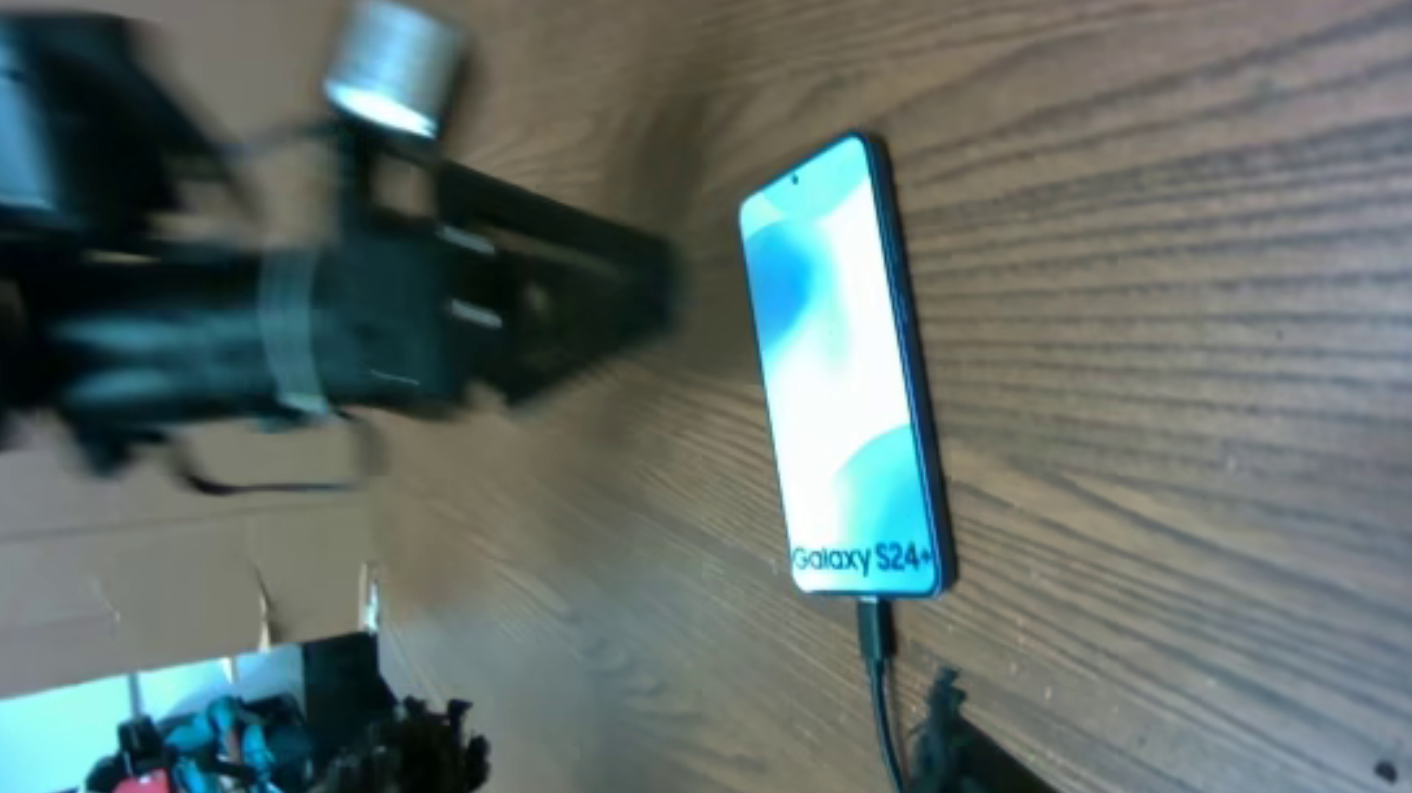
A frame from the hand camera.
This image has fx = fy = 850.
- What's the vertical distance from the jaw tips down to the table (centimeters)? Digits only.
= 17.3
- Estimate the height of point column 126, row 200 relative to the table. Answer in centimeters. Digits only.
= 21.3
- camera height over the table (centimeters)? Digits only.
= 22.4
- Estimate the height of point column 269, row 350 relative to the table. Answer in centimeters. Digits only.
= 18.0
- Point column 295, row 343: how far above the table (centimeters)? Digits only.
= 17.4
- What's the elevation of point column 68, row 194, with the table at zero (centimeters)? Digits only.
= 22.7
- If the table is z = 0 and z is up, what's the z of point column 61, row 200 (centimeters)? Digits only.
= 22.8
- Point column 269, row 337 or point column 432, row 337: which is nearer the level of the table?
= point column 432, row 337
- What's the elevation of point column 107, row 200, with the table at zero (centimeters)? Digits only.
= 21.8
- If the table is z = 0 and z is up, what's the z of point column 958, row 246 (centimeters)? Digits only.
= 0.0
